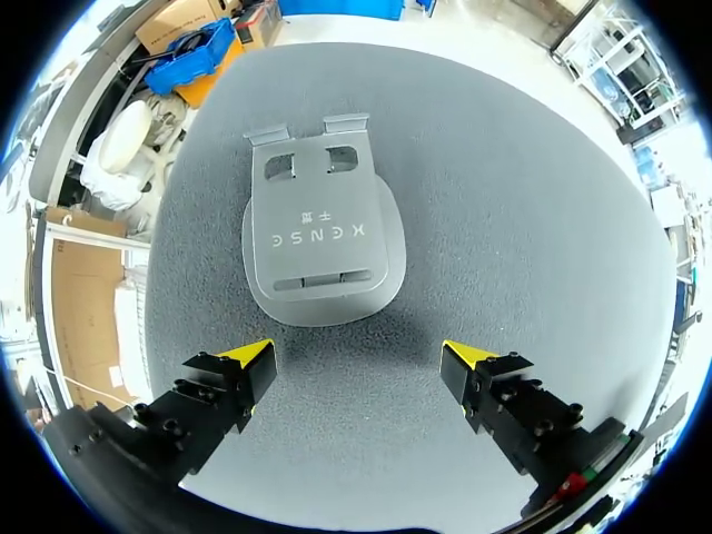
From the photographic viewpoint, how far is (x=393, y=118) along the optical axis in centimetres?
12.2

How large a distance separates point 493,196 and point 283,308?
5.30 inches

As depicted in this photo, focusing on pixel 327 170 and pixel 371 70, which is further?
pixel 371 70

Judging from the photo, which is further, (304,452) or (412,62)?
(412,62)

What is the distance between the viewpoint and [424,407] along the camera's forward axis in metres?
0.11

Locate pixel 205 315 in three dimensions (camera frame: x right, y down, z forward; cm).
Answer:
(-8.6, 3.0, 10.9)

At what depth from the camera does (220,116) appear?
0.12 metres

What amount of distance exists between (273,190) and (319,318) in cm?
6.5

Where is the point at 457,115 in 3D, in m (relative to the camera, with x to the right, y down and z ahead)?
(0.066, -0.097, 0.124)

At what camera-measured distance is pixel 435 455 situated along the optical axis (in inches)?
4.29

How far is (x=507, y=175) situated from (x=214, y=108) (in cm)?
20.7

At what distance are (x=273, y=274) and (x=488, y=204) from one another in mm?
123

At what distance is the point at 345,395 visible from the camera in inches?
4.33

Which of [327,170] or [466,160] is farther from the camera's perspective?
[466,160]

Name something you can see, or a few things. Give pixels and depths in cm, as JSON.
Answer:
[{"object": "grey phone stand", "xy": [324, 238], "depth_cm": 9.8}]

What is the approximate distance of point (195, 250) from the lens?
111mm

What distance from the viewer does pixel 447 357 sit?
9.1cm

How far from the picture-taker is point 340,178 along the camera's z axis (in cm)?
10.1
